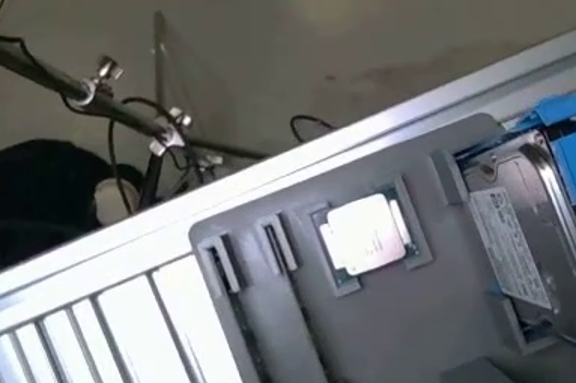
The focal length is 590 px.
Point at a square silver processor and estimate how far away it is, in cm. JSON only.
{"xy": [367, 238], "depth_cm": 35.8}
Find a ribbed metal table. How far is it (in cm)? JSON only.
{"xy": [68, 367], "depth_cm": 37.6}
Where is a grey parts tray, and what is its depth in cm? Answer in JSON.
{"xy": [442, 319], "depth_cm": 36.9}
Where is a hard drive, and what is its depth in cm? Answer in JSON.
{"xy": [537, 253], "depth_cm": 26.6}
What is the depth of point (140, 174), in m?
1.224
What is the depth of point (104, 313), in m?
0.381
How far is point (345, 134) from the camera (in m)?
0.382
